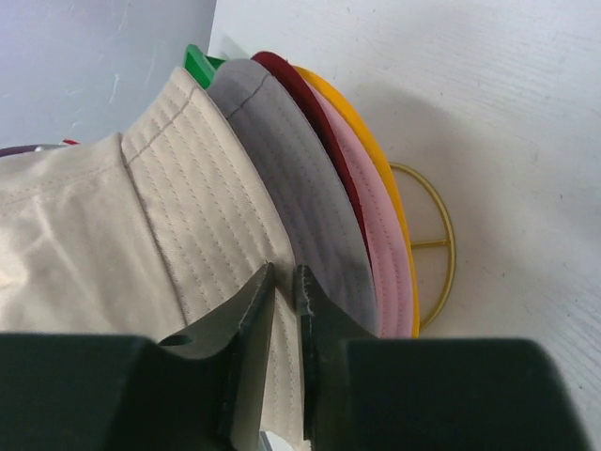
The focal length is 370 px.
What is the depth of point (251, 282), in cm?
11.8
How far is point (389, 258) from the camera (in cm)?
16.8
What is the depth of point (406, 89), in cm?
28.2
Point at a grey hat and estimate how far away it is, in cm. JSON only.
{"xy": [295, 168], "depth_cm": 15.5}
